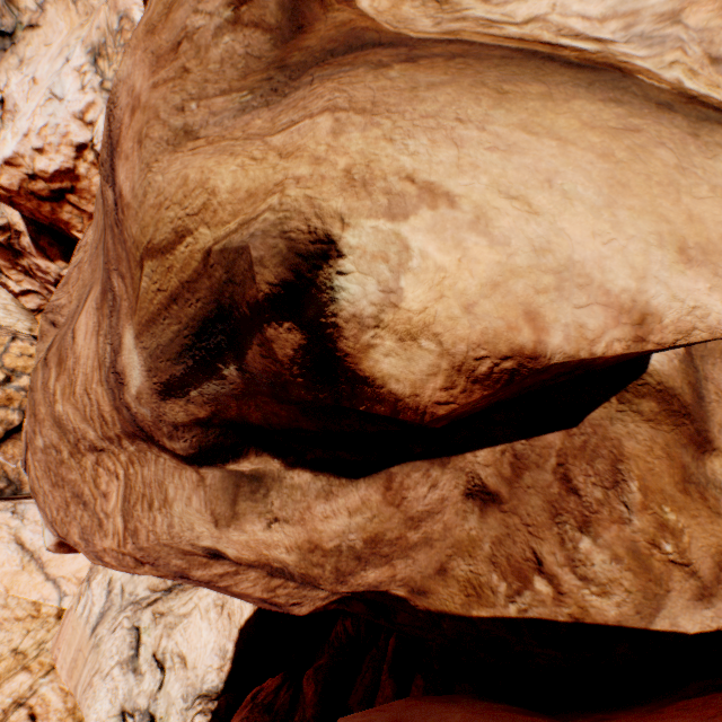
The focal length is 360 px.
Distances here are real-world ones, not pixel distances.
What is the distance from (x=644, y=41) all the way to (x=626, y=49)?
0.45ft

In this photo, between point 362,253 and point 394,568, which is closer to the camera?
point 362,253

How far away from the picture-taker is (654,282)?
2221 mm

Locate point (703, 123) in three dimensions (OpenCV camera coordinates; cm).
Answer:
(237, -164, 250)

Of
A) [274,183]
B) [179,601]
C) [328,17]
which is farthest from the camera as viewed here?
[179,601]

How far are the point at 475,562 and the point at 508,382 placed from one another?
339 cm

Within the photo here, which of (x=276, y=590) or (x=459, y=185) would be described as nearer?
(x=459, y=185)

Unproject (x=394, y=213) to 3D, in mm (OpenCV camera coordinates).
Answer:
(218, -965, 2367)

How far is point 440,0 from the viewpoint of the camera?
3.79m

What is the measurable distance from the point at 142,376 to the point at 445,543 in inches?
174

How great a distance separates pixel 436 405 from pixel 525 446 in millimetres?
2312

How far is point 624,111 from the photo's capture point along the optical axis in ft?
8.34

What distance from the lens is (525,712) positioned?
396 centimetres

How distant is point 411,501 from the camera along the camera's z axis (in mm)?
4547

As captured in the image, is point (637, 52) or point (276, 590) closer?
point (637, 52)

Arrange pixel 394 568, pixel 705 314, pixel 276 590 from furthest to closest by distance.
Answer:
pixel 276 590, pixel 394 568, pixel 705 314

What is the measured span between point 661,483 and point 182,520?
635 cm

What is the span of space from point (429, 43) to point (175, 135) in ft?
9.01

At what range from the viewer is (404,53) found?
10.6 feet

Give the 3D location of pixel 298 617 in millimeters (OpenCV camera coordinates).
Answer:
(-3068, 12575, 17688)

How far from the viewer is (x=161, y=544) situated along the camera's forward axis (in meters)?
5.88

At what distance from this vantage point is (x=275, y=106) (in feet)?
11.6

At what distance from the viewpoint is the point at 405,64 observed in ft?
10.2
